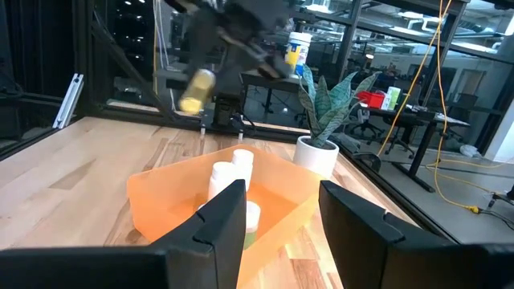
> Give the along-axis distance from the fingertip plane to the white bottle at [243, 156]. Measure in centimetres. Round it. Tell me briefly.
Looks like 27 centimetres.
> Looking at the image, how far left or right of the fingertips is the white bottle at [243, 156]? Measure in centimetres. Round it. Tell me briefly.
It's 4 centimetres left.
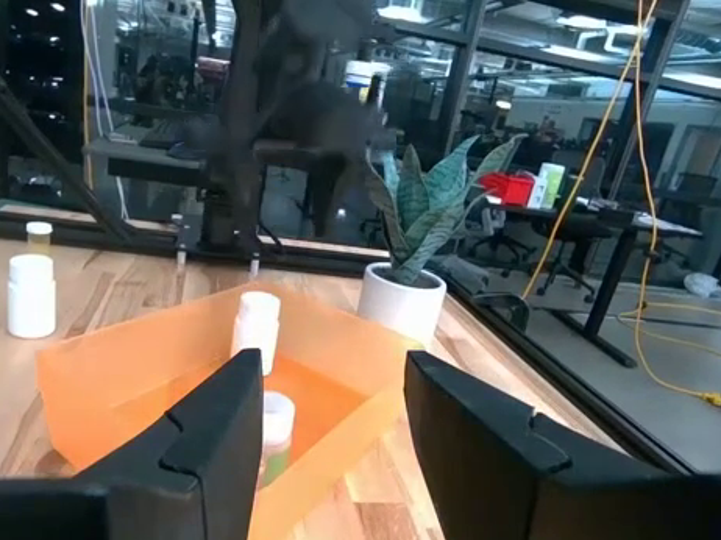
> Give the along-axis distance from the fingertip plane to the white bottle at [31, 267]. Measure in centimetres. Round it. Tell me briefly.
Looks like 33 centimetres.
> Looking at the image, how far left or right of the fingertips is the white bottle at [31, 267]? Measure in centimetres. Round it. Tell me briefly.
It's 24 centimetres left.
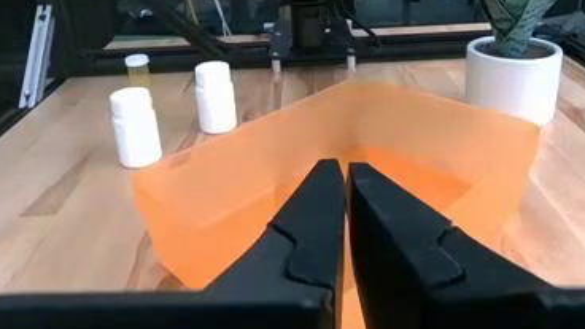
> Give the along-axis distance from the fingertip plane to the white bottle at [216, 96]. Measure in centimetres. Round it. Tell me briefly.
Looks like 41 centimetres.
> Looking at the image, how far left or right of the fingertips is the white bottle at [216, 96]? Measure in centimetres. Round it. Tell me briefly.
It's 10 centimetres left.
